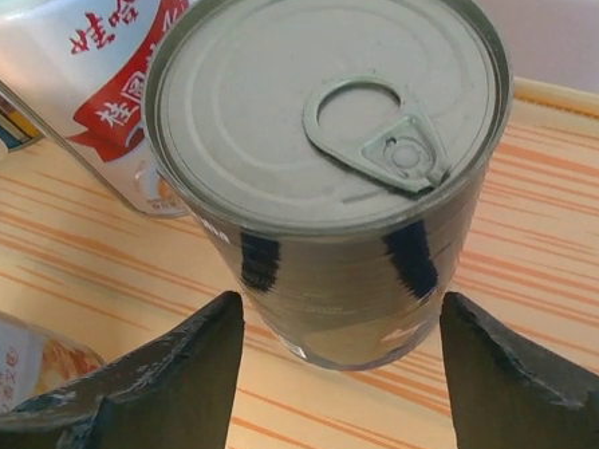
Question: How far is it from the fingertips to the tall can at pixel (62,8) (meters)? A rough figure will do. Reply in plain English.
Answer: 0.10 m.

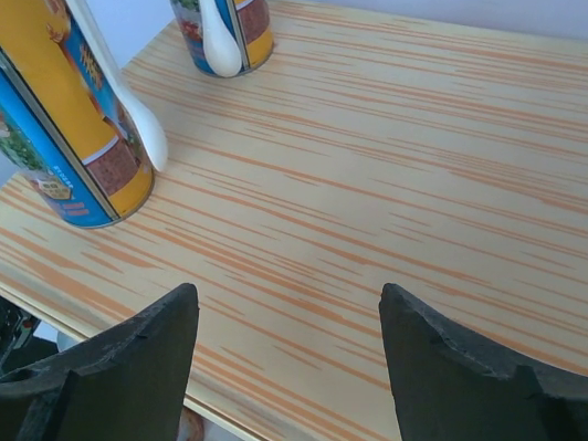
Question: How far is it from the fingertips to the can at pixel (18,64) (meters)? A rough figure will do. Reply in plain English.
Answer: 0.14 m.

